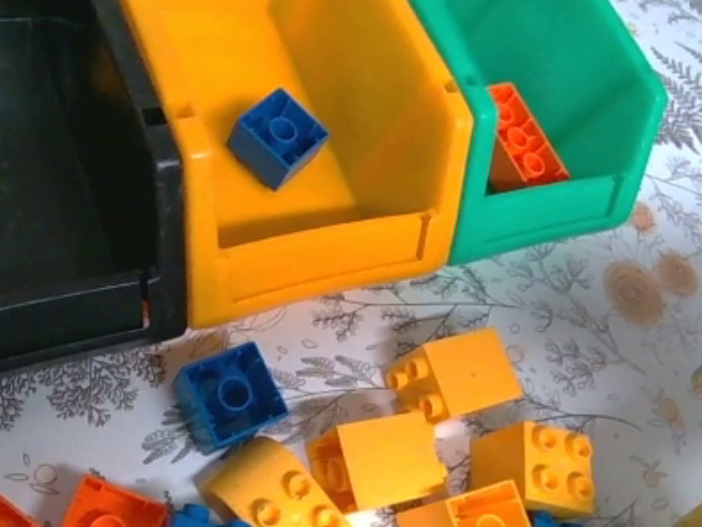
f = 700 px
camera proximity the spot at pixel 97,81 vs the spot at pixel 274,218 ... The spot at pixel 97,81.
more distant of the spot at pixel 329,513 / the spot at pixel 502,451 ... The spot at pixel 502,451.
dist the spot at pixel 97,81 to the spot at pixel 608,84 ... 245 millimeters.
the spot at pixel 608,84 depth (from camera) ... 363 millimeters.
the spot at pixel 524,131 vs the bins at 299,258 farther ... The spot at pixel 524,131.
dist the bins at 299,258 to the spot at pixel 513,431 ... 112 millimeters.
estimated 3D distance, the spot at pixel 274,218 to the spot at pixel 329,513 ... 133 millimeters.
